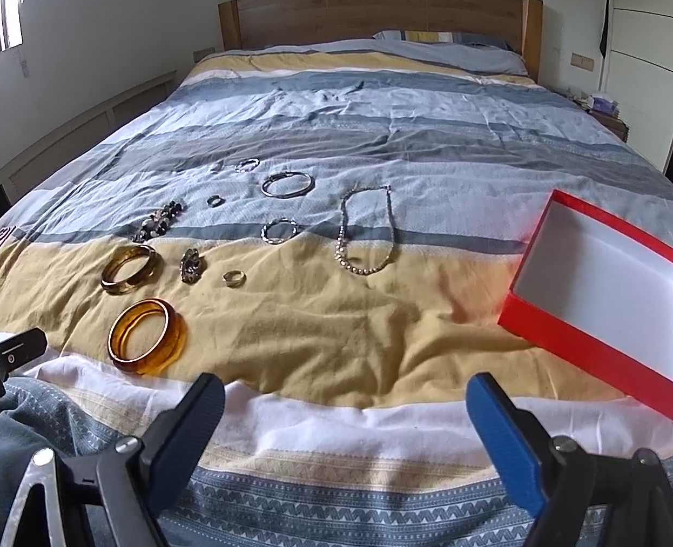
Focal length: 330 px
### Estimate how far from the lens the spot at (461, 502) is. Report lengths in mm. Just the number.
144

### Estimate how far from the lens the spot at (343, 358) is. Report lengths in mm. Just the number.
238

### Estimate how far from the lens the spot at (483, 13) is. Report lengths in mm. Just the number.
1260

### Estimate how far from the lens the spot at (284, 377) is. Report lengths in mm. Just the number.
228

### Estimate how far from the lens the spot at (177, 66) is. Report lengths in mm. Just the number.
1793

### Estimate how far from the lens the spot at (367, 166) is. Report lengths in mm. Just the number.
472

